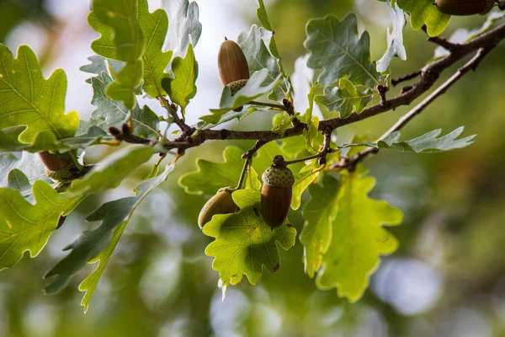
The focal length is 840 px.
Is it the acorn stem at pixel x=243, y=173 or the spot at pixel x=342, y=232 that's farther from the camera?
spot at pixel x=342, y=232
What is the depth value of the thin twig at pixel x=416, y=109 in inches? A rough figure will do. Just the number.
16
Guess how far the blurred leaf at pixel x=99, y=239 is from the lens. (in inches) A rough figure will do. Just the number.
12
